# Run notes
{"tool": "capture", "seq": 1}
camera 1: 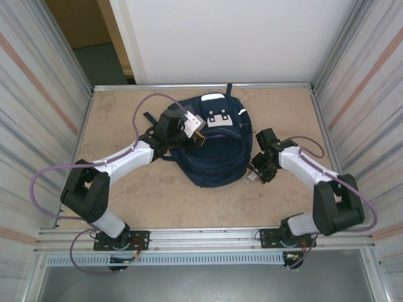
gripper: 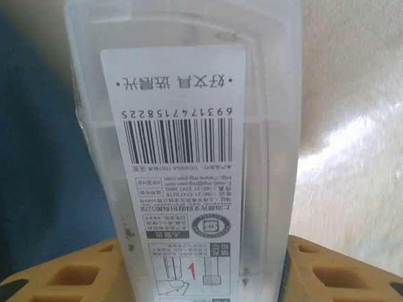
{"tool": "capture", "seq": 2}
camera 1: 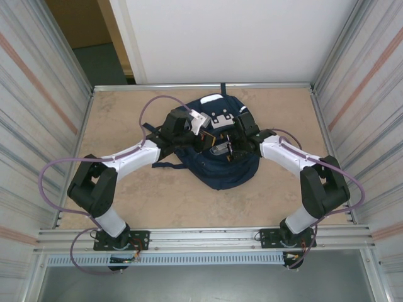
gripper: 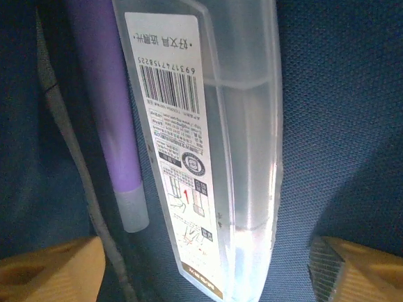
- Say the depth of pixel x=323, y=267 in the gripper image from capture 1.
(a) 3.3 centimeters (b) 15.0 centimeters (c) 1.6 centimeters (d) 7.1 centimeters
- d
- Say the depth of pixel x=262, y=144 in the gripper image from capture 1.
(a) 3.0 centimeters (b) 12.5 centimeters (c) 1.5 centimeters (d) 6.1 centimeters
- d
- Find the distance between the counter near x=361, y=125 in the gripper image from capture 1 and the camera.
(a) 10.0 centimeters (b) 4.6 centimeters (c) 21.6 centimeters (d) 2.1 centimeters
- a
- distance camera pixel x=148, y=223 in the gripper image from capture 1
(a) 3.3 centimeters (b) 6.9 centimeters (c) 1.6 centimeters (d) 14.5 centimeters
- b
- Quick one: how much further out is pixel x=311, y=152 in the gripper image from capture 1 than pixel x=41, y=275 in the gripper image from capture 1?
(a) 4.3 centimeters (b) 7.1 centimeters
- a
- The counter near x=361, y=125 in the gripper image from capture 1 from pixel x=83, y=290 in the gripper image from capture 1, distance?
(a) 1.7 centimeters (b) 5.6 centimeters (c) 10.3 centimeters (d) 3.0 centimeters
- c
